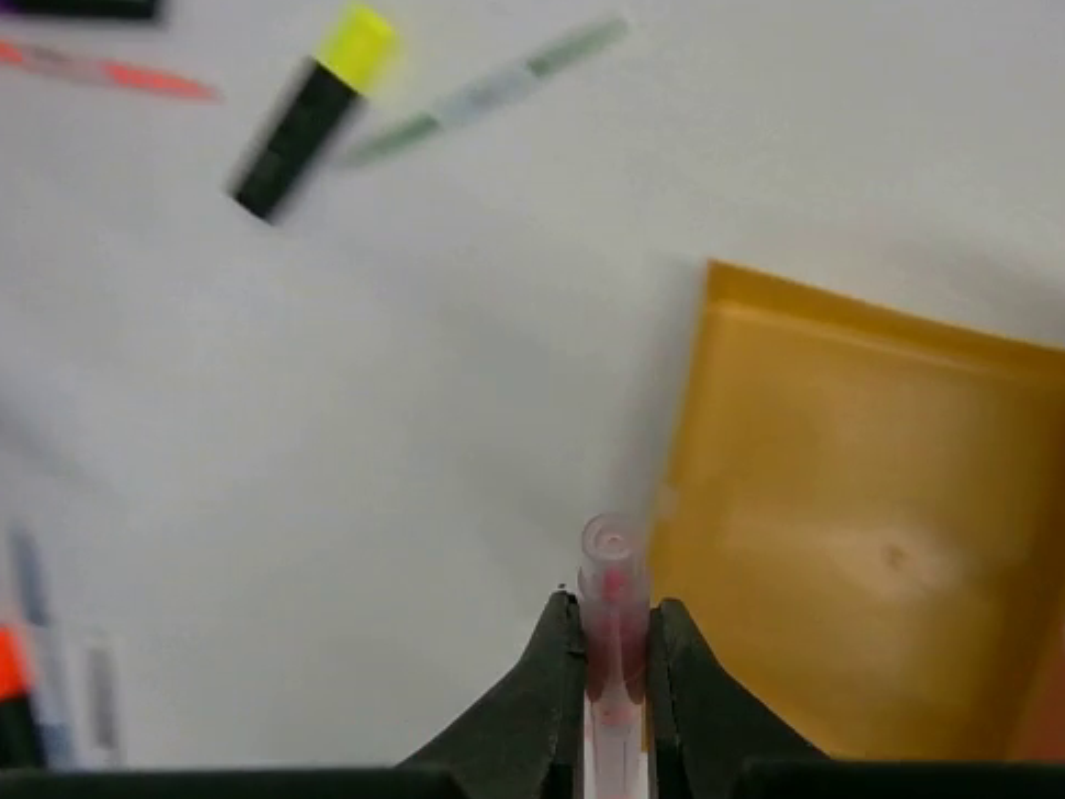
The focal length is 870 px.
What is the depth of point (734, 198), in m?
0.372
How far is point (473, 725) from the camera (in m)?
0.089
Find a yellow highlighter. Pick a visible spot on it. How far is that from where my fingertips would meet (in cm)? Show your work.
Where the fingertips would meet: at (619, 615), depth ≈ 14.9 cm
Yellow highlighter: at (328, 88), depth ≈ 38.4 cm
Forward = object depth - fingertip depth = 38.4 - 14.9 = 23.5 cm
Right of the fingertips ≈ -13.5 cm
Down from the fingertips ≈ -20.1 cm
Straight-line distance = sqrt(forward^2 + right^2 + down^2) = sqrt(23.5^2 + (-13.5)^2 + (-20.1)^2) = 33.7 cm
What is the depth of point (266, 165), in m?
0.389
